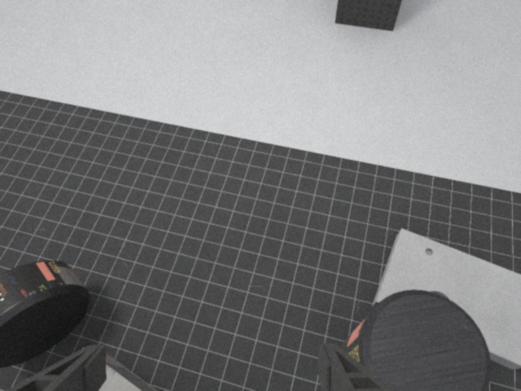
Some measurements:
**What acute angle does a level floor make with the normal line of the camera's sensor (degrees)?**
61 degrees.

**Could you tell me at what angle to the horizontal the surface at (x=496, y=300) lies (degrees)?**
0 degrees.

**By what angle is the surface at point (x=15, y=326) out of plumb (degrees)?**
0 degrees.

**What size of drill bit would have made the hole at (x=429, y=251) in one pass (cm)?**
0.6 centimeters.

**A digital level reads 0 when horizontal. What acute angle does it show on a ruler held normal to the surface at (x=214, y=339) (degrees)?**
90 degrees.

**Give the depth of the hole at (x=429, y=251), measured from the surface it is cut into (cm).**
0.5 centimeters.

